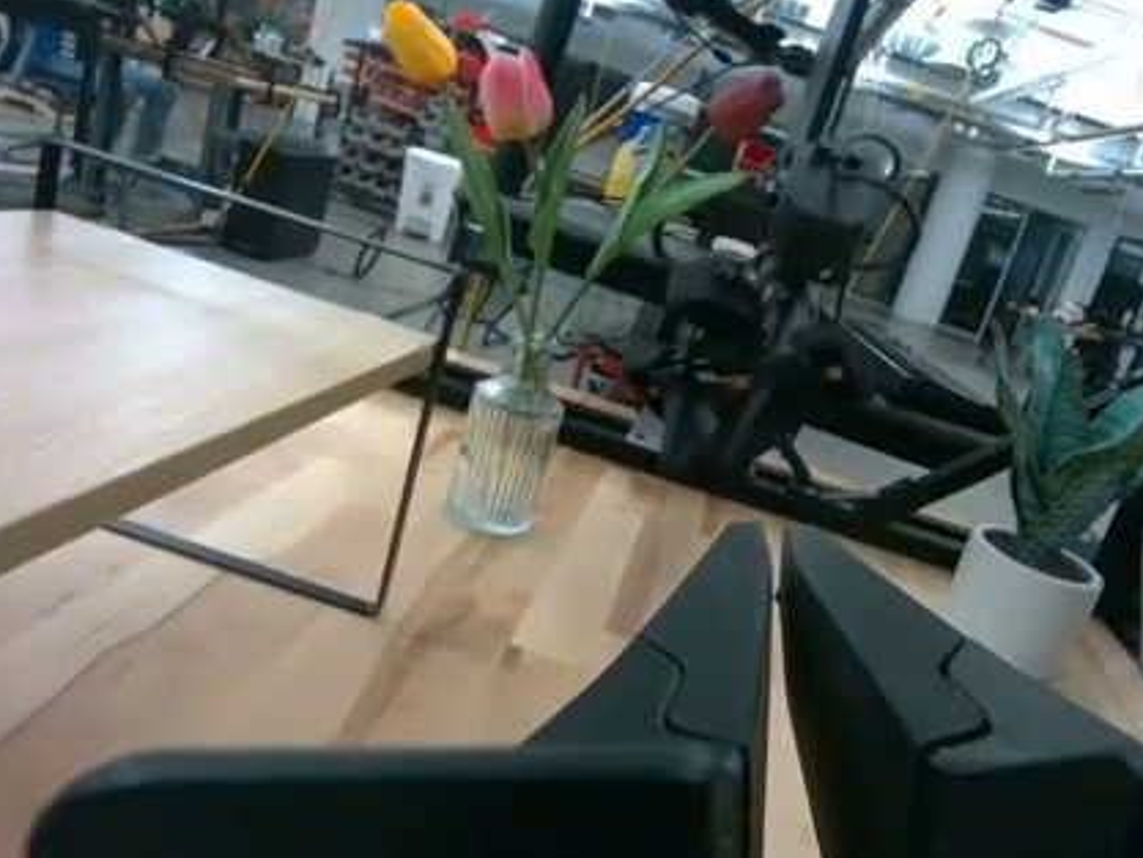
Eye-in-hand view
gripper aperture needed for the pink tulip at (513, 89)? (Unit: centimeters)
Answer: about 4.4 centimeters
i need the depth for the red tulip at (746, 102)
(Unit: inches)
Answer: about 24.0 inches
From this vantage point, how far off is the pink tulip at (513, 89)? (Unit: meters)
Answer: about 0.536 meters
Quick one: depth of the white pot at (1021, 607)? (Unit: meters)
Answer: about 0.619 meters
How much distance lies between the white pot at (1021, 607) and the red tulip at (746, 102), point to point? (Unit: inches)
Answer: about 15.7 inches
